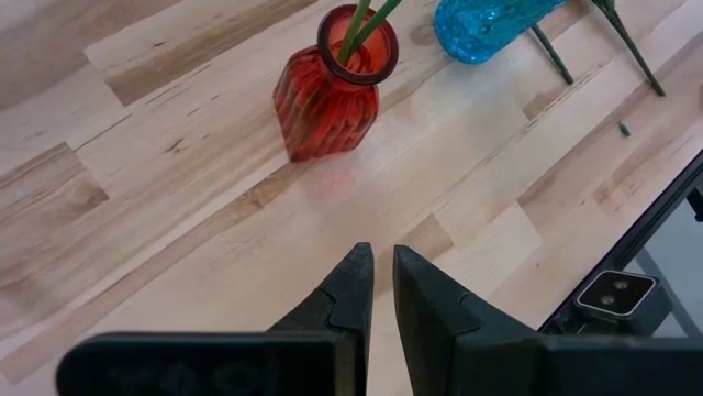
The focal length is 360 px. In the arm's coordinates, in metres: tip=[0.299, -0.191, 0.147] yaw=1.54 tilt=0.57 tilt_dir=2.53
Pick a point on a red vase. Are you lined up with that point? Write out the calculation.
Red vase: pixel (325, 94)
Where the gripper would land: (300, 253)
Offset right in the picture ≈ -0.003 m
Offset up in the picture ≈ 0.080 m
Picture right, in the arm's axes = (cos(yaw), sin(yaw)) = (cos(1.54), sin(1.54)) = (0.031, 1.000)
Picture up, in the arm's axes = (-sin(yaw), cos(yaw)) = (-1.000, 0.031)
Move = offset right × picture right + offset up × picture up = -0.003 × (0.031, 1.000) + 0.080 × (-1.000, 0.031) = (-0.080, -0.001) m
New position = tip + move = (0.299, -0.191) + (-0.080, -0.001) = (0.219, -0.192) m
Length of the move = √((-0.080)² + (-0.001)²) = 0.080 m
Lined up (within 0.02 m)? 0.080 ≥ 0.02, so no
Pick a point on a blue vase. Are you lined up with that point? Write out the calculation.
Blue vase: pixel (479, 25)
Where the gripper would land: (300, 253)
Offset right in the picture ≈ 0.120 m
Offset up in the picture ≈ 0.164 m
Picture right, in the arm's axes = (cos(yaw), sin(yaw)) = (cos(1.54), sin(1.54)) = (0.031, 1.000)
Picture up, in the arm's axes = (-sin(yaw), cos(yaw)) = (-1.000, 0.031)
Move = offset right × picture right + offset up × picture up = 0.120 × (0.031, 1.000) + 0.164 × (-1.000, 0.031) = (-0.160, 0.125) m
New position = tip + move = (0.299, -0.191) + (-0.160, 0.125) = (0.139, -0.066) m
Length of the move = √((-0.160)² + 0.125²) = 0.203 m
Lined up (within 0.02 m)? 0.203 ≥ 0.02, so no
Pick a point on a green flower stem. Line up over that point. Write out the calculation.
Green flower stem: pixel (353, 23)
Where the gripper would land: (300, 253)
Offset right in the picture ≈ 0.003 m
Offset up in the picture ≈ 0.103 m
Picture right, in the arm's axes = (cos(yaw), sin(yaw)) = (cos(1.54), sin(1.54)) = (0.031, 1.000)
Picture up, in the arm's axes = (-sin(yaw), cos(yaw)) = (-1.000, 0.031)
Move = offset right × picture right + offset up × picture up = 0.003 × (0.031, 1.000) + 0.103 × (-1.000, 0.031) = (-0.103, 0.006) m
New position = tip + move = (0.299, -0.191) + (-0.103, 0.006) = (0.196, -0.185) m
Length of the move = √((-0.103)² + 0.006²) = 0.103 m
Already lined up (within 0.02 m)? 0.103 ≥ 0.02, so no
